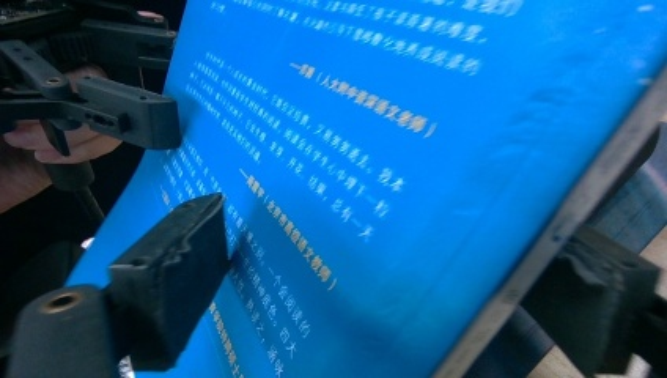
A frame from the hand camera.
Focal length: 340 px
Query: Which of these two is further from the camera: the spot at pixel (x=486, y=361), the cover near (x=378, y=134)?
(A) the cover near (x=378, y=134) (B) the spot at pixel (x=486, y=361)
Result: B
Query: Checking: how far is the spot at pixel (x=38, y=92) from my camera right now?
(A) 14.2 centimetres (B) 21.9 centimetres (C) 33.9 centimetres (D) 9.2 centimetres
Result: A
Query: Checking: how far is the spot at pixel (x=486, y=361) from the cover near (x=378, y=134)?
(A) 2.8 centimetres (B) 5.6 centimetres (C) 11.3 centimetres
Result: C
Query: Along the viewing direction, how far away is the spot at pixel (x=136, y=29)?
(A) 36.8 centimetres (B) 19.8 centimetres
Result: B
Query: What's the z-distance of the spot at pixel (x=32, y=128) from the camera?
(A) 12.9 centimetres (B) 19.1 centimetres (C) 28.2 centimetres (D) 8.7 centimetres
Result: B
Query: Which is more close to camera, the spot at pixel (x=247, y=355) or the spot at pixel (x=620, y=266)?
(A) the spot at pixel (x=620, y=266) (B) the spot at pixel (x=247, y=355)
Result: A
